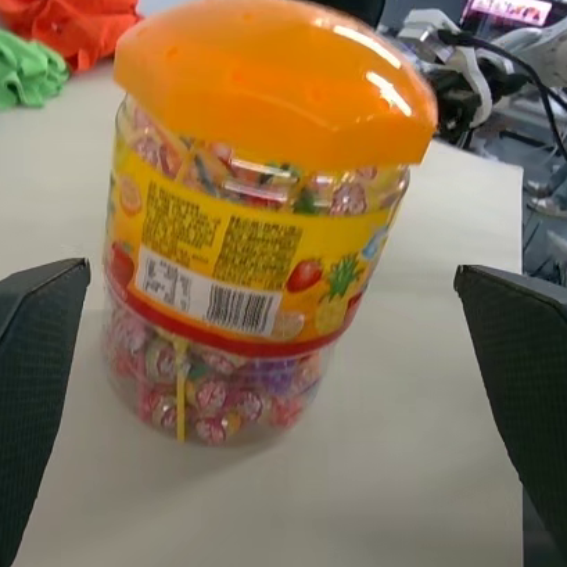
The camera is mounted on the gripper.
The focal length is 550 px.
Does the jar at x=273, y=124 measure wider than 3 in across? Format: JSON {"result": true}
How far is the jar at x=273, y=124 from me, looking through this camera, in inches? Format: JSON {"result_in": 6.8}
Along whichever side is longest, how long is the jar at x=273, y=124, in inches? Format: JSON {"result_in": 7.8}
